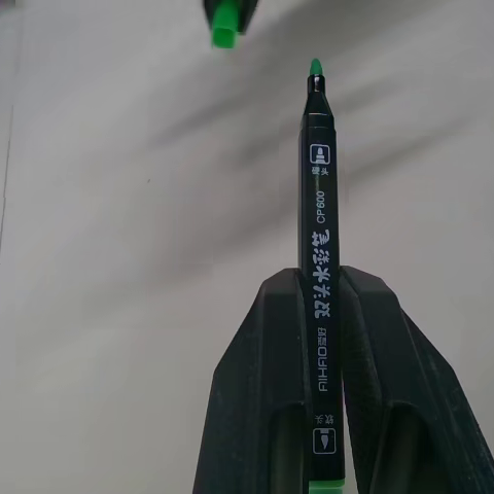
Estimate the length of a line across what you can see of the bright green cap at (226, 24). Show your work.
Actual size ≈ 1.1 cm
Endpoints: (212, 24), (238, 24)
Size in the image = 238 − 212 = 26 px
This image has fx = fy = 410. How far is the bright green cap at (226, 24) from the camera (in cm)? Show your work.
Depth = focal length × actual size / size in the image = 410 × 1.1 / 26 = 17.3 cm
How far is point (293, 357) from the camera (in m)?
0.066
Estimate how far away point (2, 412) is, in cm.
22.3
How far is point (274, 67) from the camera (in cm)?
24.6
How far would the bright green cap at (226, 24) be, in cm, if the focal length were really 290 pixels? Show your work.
Depth = focal length × actual size / size in the image = 290 × 1.1 / 26 = 12.3 cm
